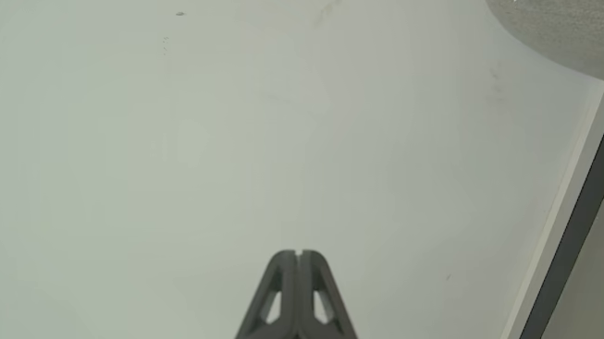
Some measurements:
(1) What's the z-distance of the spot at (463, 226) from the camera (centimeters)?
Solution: 64.0 centimeters.
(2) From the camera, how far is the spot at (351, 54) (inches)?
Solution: Depth: 21.8 inches.
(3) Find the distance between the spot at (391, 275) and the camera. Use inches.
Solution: Looks like 26.0 inches.
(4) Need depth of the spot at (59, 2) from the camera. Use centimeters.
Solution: Depth: 51.9 centimeters.
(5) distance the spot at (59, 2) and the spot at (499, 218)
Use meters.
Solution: Just about 0.615 meters.
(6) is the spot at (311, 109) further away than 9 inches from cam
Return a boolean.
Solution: True
